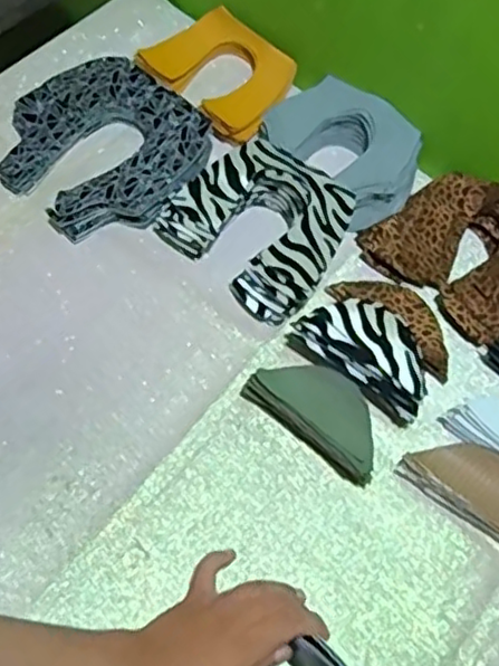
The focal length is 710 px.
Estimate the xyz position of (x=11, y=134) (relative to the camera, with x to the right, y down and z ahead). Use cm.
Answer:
(-24.5, -20.4, 70.4)

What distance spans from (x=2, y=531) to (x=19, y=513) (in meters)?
0.018

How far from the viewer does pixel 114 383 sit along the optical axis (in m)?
0.625

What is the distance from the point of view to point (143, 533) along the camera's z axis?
57.3 centimetres

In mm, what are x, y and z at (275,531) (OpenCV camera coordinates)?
(19, 157, 587)

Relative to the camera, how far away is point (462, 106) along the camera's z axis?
0.674 metres

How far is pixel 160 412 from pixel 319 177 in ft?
0.888

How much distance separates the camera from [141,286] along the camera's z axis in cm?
67.1

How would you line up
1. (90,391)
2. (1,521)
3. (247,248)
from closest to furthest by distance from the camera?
(1,521)
(90,391)
(247,248)

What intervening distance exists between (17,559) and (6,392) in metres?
0.140

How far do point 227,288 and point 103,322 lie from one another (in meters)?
0.120

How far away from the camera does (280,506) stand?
1.953ft

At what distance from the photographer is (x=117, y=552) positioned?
564 mm

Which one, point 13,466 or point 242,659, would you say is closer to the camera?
point 242,659

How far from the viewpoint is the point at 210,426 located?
0.614 meters

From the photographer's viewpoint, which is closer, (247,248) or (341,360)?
(341,360)

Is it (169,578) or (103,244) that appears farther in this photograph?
(103,244)

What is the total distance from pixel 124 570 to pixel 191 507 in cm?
7.0

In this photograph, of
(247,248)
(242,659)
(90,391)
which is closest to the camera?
(242,659)

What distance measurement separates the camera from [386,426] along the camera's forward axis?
0.628 metres

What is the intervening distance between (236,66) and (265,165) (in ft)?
0.555

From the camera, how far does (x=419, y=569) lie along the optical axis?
1.929ft

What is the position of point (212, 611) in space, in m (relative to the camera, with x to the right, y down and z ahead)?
(-0.027, 0.194, 0.517)
